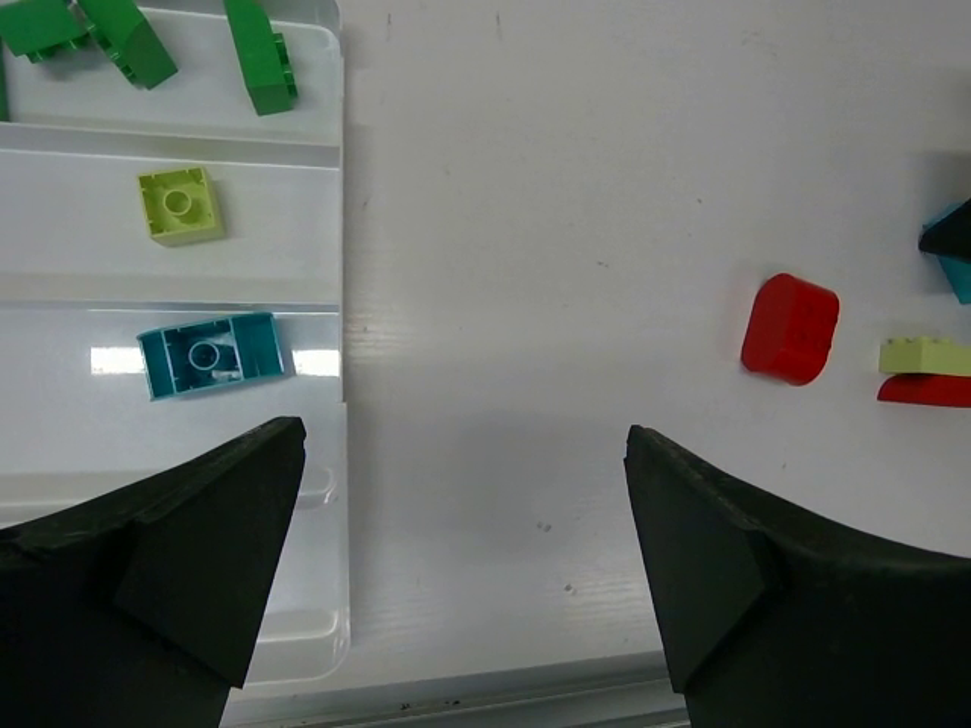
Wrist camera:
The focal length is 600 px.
[request] Which side edge of the frame is the red lego located at (794, 319) farthest from: left or right?
[reply] left
[request] If the image were flipped only top to bottom, which side of the red lego located at (794, 319) would the small dark green plastic brick located at (261, 49) be on, right or left?
[reply] left
[request] Pushing the white tray located at (85, 279) leftward: does that bring it nearer the image centre?
[reply] no
